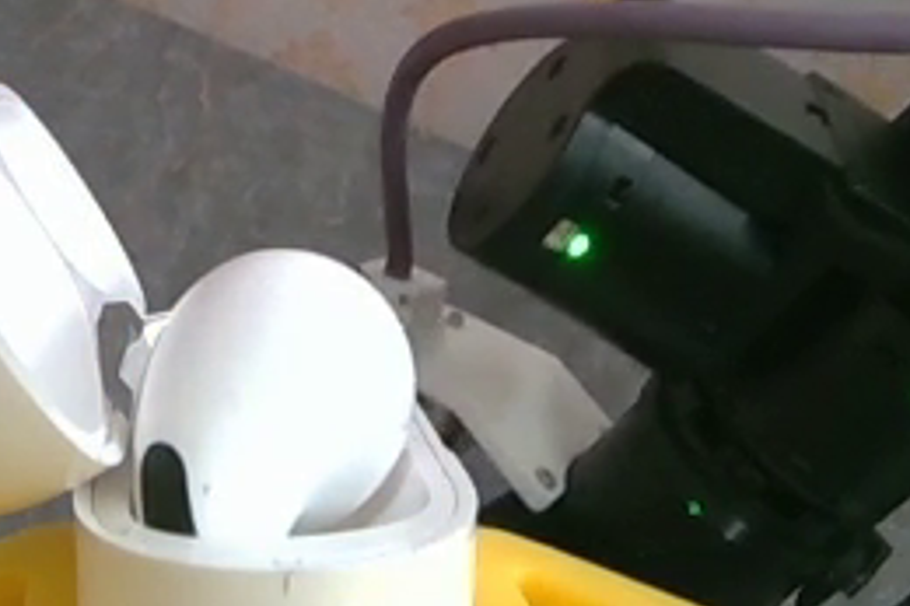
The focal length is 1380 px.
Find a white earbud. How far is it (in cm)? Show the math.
Pixel: (274, 394)
Endpoints: (178, 304), (369, 495)
Apparent size = √((369 − 178)² + (495 − 304)²) = 270 px
True size ≈ 1.4 cm
Distance from the camera = focal length × true size ÷ apparent size = 1380 × 1.4 ÷ 270 = 7.2 cm
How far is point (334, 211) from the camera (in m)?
0.663
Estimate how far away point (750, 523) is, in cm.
31.2
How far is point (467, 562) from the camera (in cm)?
6.9
